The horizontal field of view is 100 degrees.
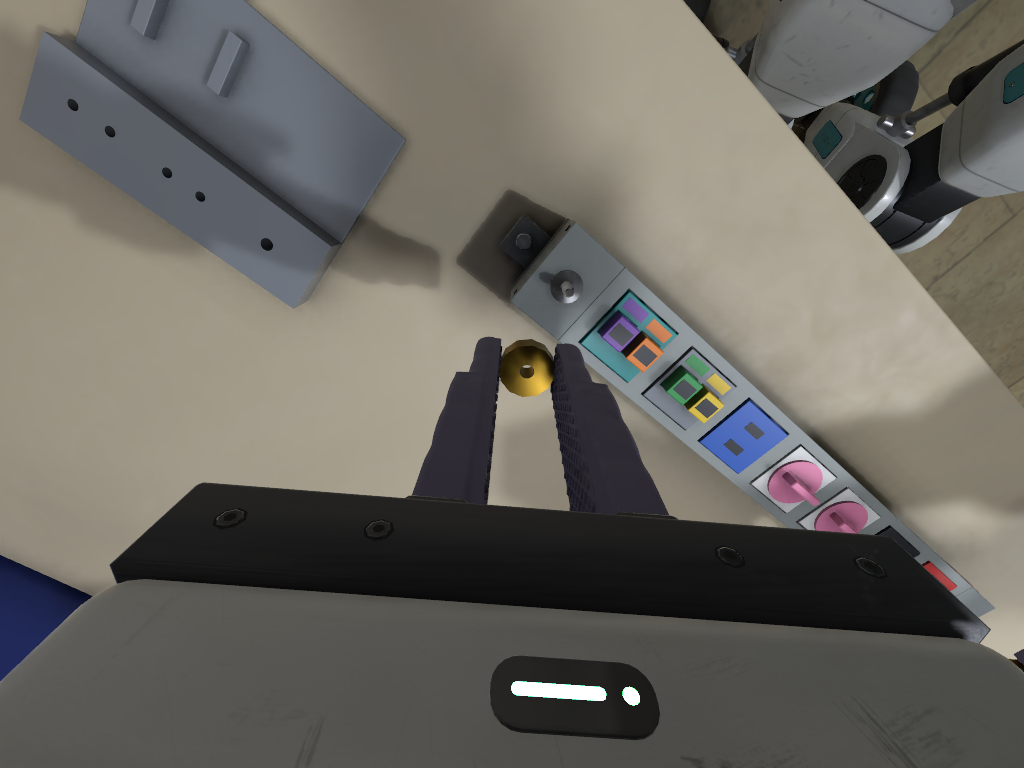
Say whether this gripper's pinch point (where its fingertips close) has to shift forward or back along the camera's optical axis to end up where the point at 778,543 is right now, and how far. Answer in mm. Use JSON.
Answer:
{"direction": "back", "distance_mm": 132}

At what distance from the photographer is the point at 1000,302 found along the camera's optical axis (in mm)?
1069

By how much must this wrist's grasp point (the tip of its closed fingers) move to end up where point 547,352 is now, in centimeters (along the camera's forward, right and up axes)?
(-1.2, 0.9, 0.5)

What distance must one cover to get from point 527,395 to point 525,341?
0.083ft

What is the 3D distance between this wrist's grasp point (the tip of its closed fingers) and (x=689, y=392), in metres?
0.10

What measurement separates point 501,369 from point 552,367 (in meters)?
0.02

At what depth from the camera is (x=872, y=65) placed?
0.40 metres

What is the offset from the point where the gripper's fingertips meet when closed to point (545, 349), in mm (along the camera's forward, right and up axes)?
(-12, 8, 6)

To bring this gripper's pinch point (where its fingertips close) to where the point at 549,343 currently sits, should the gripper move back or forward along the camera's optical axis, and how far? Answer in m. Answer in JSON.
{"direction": "forward", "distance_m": 0.086}

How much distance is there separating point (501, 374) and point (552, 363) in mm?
24

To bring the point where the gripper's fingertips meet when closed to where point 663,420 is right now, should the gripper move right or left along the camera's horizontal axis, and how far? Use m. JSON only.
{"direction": "right", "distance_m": 0.088}

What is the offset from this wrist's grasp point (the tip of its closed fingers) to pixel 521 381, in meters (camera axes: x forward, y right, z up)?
(-0.008, -0.003, -0.009)

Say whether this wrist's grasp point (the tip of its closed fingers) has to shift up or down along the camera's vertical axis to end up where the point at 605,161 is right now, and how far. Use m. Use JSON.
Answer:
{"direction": "up", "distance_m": 0.118}

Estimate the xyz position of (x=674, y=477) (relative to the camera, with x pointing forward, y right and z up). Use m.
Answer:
(0.339, 0.128, -0.074)

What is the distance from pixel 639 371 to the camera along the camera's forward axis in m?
0.26

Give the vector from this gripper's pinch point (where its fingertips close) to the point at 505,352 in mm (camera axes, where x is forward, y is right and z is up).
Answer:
(-11, -10, 5)

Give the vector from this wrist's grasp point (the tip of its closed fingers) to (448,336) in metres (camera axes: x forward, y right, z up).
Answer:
(0.085, -0.050, 0.023)

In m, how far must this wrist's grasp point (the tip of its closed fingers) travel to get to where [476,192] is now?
0.12

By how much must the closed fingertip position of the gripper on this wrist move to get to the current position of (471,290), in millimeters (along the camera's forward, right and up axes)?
(72, -33, 51)

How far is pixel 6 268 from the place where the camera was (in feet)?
0.92
